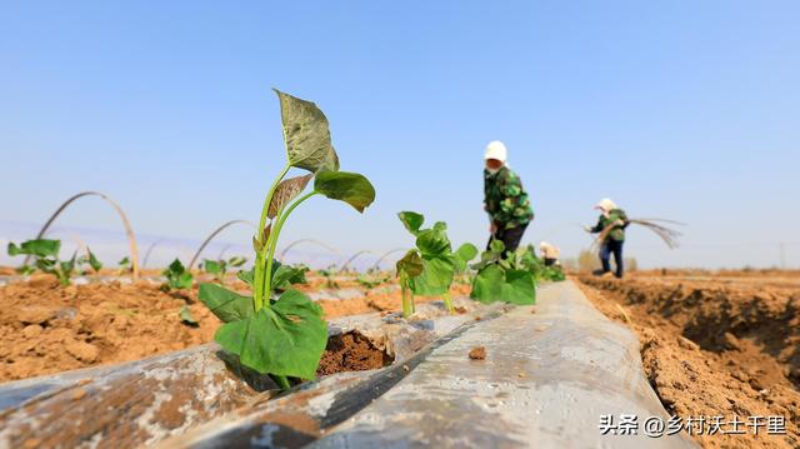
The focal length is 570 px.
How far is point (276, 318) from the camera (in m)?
0.443
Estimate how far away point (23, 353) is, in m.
0.741
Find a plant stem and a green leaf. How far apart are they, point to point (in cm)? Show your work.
Plant stem: pixel (259, 237), depth ~ 49.6 cm
Green leaf: pixel (279, 337), depth ~ 43.1 cm
Offset across the image ~ 8.1 cm
Depth offset = 49.6 - 43.1 = 6.5 cm
Total distance = sqrt(offset across the image**2 + depth offset**2) = sqrt(8.1**2 + 6.5**2) = 10.4 cm
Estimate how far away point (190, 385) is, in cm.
44.2
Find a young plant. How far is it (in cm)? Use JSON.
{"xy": [274, 303], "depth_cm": 50.1}
